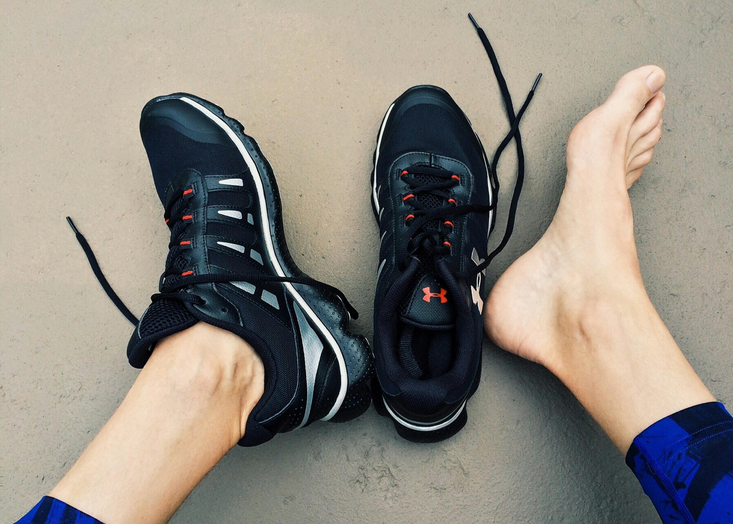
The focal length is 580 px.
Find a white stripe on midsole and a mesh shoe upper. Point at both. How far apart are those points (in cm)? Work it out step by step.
White stripe on midsole: pixel (273, 252), depth ≈ 46.3 cm
Mesh shoe upper: pixel (245, 271), depth ≈ 44.3 cm
Offset across the image ≈ 2.3 cm
Depth offset = 46.3 − 44.3 = 2.0 cm
Total distance = √(offset across the image² + depth offset²) = √(2.3² + 2.0²) = 3.0 cm
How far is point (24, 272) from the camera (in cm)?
50.8
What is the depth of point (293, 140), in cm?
50.8
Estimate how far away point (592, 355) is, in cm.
40.8
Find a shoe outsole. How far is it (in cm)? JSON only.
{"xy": [310, 295], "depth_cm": 45.0}
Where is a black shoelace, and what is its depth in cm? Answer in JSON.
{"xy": [198, 278], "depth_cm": 41.4}
